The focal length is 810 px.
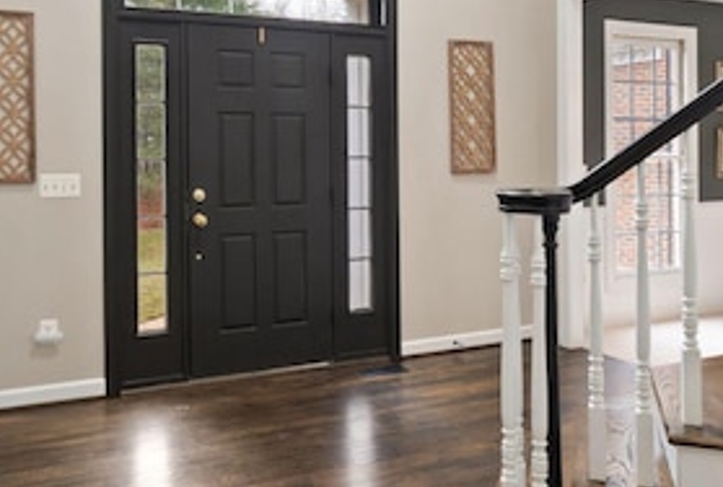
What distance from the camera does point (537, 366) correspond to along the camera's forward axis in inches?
88.4

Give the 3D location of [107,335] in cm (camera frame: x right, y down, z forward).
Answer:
(-133, 47, 423)

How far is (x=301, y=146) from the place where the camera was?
471 centimetres

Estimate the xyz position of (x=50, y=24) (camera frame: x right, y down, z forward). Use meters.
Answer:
(-1.59, -1.11, 3.92)

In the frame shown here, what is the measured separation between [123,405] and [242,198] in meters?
1.25

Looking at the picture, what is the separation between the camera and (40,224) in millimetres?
4011

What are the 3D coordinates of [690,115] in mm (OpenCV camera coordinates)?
(861, -346, 2202)

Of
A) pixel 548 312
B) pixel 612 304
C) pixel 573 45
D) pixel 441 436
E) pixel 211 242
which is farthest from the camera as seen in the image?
pixel 612 304

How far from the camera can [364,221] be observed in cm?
501

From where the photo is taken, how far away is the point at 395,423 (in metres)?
3.96

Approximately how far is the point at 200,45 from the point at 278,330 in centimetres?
168

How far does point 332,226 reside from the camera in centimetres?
487

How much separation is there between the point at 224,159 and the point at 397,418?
164 centimetres

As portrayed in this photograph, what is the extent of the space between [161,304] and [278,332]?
710 millimetres

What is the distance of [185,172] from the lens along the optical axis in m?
4.36

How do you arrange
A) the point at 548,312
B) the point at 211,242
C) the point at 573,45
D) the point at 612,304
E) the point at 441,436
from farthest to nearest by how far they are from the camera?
the point at 612,304 → the point at 573,45 → the point at 211,242 → the point at 441,436 → the point at 548,312

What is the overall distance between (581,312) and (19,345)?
343 centimetres

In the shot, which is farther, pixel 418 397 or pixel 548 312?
pixel 418 397

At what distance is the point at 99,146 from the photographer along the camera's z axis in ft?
13.5

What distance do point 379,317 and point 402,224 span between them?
23.0 inches

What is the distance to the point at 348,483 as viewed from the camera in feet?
10.8

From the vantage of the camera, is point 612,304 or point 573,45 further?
point 612,304

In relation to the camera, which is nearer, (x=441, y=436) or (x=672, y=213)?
(x=441, y=436)
